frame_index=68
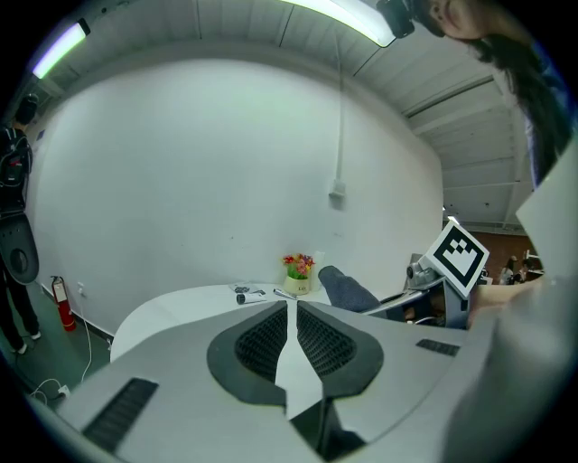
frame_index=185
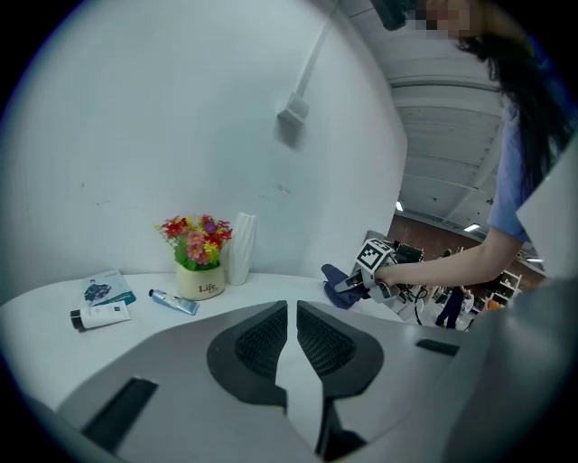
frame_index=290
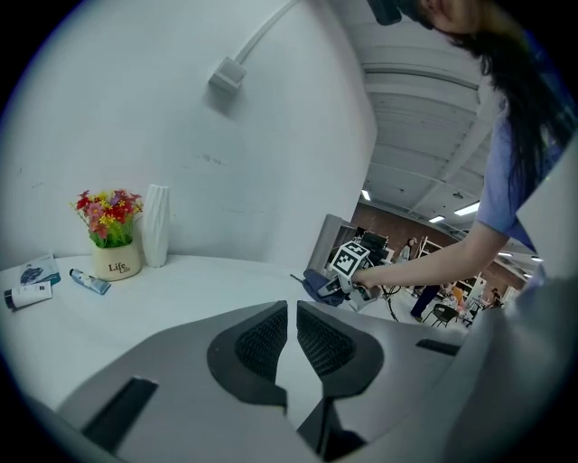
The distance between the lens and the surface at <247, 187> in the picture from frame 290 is 19.5 in.
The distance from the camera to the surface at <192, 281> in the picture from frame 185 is 10.1 in.
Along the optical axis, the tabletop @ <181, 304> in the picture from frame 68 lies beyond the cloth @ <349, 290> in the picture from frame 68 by 7.3 in.
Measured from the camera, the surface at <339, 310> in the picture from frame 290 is 3.5 in away.
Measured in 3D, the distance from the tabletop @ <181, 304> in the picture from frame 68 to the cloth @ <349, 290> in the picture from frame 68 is 20.4 in.
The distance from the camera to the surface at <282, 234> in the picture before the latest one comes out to 20.5 in.
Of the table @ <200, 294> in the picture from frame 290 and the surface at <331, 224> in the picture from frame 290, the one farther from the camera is the surface at <331, 224> in the picture from frame 290.
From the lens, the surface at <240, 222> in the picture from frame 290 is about 20.9 in away.
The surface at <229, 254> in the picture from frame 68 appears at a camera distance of 25.0 in.
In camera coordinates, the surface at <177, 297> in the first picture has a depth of 15.2 in.
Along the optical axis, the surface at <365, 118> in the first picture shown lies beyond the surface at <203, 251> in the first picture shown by 8.8 in.
